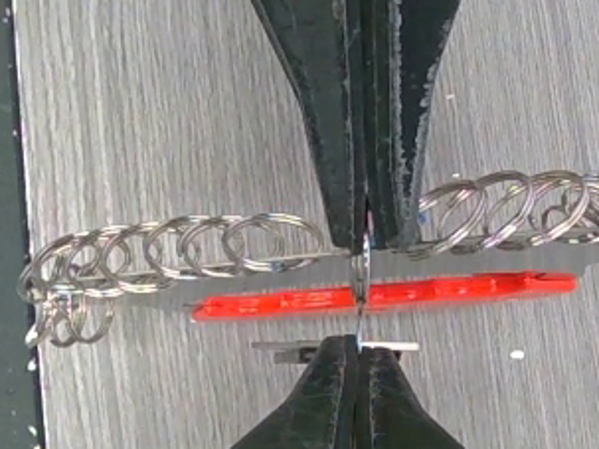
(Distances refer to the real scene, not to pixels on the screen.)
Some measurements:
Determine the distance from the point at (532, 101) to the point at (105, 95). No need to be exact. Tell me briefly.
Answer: It comes to 0.18 m.
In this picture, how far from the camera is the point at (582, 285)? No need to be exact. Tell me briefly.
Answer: Its depth is about 0.33 m.
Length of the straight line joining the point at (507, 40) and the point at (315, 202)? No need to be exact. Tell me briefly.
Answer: ~0.11 m
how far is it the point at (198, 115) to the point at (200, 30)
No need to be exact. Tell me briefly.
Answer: Close to 0.04 m.
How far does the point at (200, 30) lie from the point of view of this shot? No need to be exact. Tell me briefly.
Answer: Roughly 0.32 m.
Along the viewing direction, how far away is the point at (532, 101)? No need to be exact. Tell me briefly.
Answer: I'd say 0.34 m.
